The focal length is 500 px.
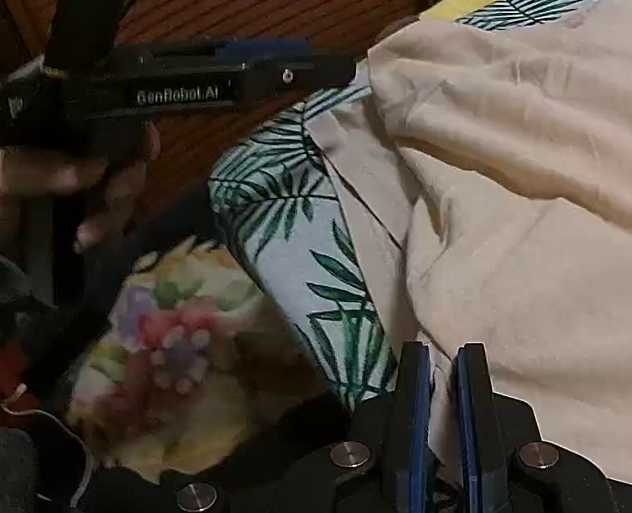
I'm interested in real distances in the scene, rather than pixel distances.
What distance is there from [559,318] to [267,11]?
0.769 m

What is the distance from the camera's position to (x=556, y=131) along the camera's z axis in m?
0.164

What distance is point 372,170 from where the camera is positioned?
7.53 inches

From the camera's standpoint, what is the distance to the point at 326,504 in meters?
0.070

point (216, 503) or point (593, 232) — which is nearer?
point (216, 503)

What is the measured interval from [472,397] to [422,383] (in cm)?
1.2

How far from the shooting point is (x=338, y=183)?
19.2 centimetres

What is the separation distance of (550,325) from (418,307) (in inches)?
1.44

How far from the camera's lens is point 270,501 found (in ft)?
0.245

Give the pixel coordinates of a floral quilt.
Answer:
[180,328]

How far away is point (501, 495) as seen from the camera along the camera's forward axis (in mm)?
68

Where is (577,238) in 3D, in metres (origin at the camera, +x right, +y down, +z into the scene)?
(0.080, -0.005, 0.141)

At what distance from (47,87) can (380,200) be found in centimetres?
14.0

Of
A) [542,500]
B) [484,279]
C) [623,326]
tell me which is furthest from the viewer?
[484,279]

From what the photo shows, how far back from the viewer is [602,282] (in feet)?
0.422

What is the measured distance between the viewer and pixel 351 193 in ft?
0.612

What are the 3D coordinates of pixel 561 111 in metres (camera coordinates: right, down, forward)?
(0.090, -0.055, 0.168)

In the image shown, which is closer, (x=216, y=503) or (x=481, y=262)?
(x=216, y=503)
